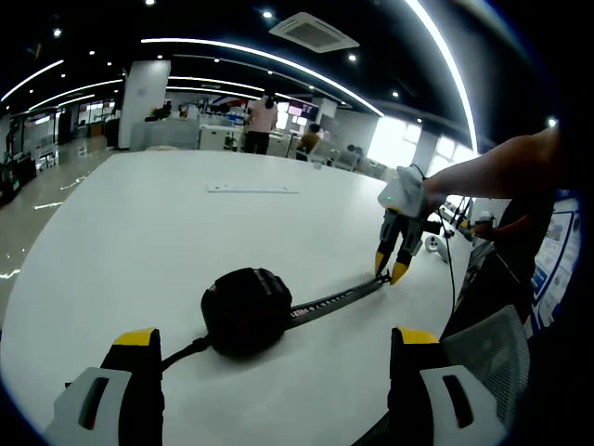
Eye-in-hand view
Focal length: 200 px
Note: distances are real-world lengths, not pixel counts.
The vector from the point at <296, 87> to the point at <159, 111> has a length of 487 centimeters.
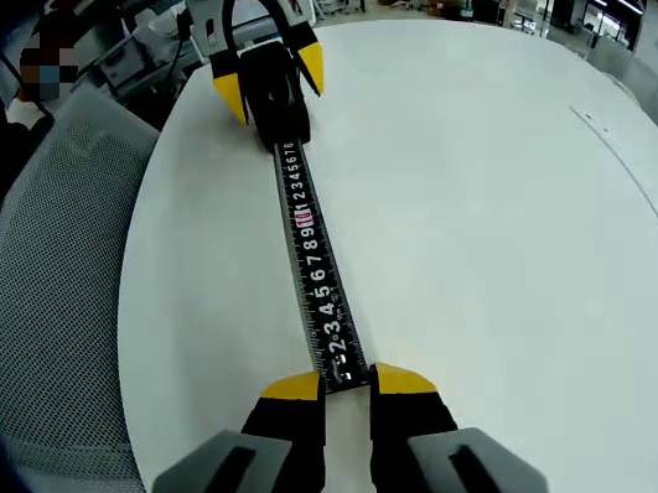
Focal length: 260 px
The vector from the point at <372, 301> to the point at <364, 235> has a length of 4 centimeters.
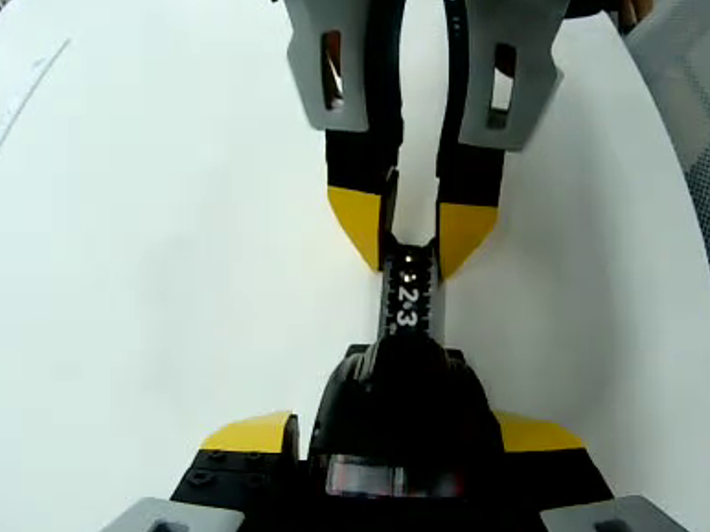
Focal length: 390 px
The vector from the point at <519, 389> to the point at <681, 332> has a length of 10 centimeters.
